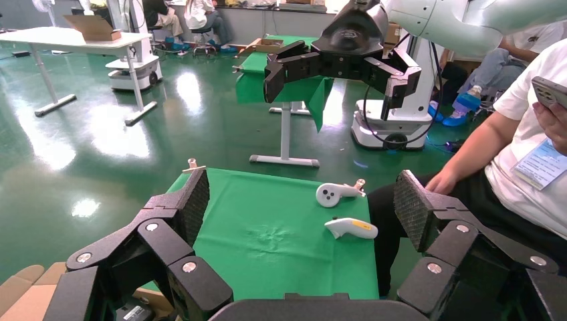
If you stretched a string from pixel (34, 190) straight to pixel (109, 118), how long would it be? Round it. Say it as you would aloud.
Four feet
If you stretched a string from pixel (162, 168) straight to pixel (10, 156), how long would it be? Round it. Say it as you would aloud.
Four feet
If you stretched a string from pixel (386, 211) straight to pixel (128, 129), how long would it be? Round it. Say it as you would aloud.
Nine feet
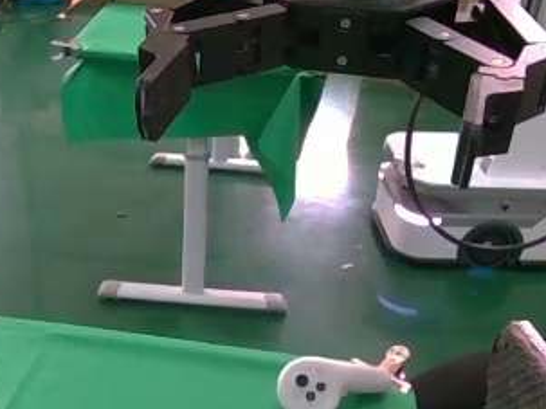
If you stretched a string from pixel (426, 404) straight to pixel (395, 220), how long would it be? Round it. Say it as you would aloud.
Six feet
If you stretched a string from pixel (105, 310) straight to pixel (364, 260), how long would it be? Round it. Say it as you would aloud.
Three feet
If you stretched a string from pixel (343, 242) straight to pixel (254, 260), how long would it be? Round it. Say it as you would aloud.
One foot
